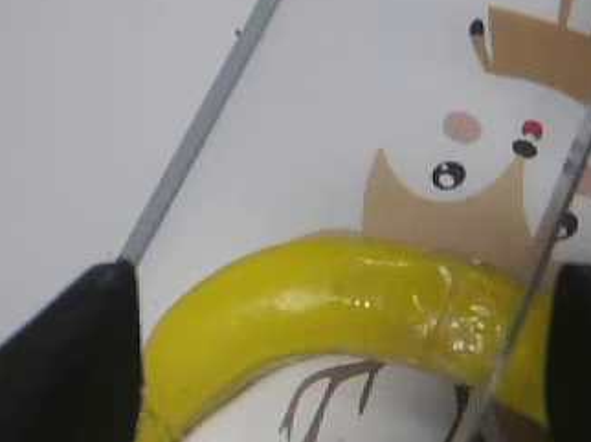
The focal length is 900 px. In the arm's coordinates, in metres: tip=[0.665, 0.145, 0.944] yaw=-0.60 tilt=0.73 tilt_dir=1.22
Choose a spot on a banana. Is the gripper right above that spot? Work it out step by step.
Banana: pixel (320, 301)
Going straight down, the gripper lands at: (438, 379)
Gap right in the picture ≈ -0.034 m
Gap up in the picture ≈ 0.021 m
Picture right, in the arm's axes = (cos(yaw), sin(yaw)) = (cos(-0.60), sin(-0.60)) = (0.825, -0.565)
Picture up, in the arm's axes = (-sin(yaw), cos(yaw)) = (0.565, 0.825)
Move = gap right × picture right + gap up × picture up = -0.034 × (0.825, -0.565) + 0.021 × (0.565, 0.825) = (-0.016, 0.037) m
Goal = tip + move = (0.665, 0.145) + (-0.016, 0.037) = (0.649, 0.182) m
Length of the move = √((-0.016)² + 0.037²) = 0.040 m
Lined up (within 0.02 m)? 0.040 ≥ 0.02, so no
